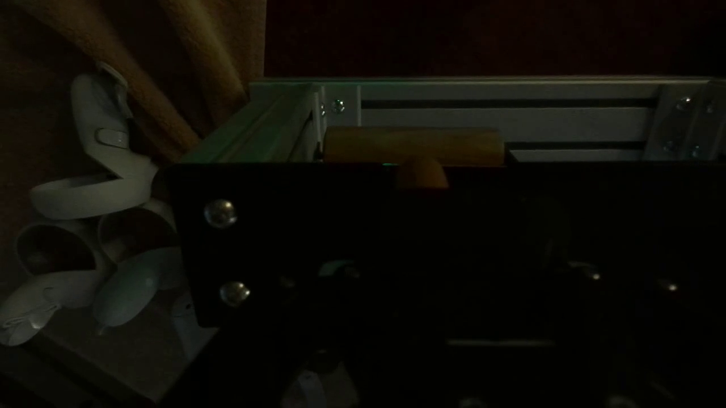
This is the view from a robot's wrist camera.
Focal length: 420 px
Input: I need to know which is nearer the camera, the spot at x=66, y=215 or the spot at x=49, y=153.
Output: The spot at x=66, y=215
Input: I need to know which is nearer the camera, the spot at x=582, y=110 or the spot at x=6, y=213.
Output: The spot at x=582, y=110
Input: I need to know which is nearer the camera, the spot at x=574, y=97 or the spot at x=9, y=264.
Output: The spot at x=574, y=97
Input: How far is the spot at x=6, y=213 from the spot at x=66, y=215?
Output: Approx. 6.1 inches
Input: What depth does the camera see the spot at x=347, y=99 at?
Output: Approx. 14.5 inches
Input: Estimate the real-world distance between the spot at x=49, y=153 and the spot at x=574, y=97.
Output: Approx. 20.1 inches
